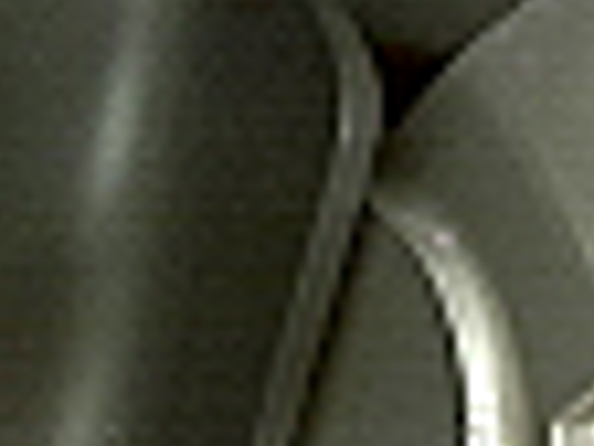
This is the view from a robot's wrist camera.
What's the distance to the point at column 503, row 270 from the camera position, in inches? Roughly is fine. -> I'd estimate 7in.
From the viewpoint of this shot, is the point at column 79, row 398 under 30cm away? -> yes
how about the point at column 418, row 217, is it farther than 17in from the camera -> no
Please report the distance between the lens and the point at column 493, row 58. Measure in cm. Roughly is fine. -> The camera is 19cm from the point at column 493, row 58.
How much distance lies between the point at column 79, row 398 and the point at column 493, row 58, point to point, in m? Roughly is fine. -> Just about 0.12m.
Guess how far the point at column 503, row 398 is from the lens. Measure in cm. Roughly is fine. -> It's roughly 19cm from the lens.
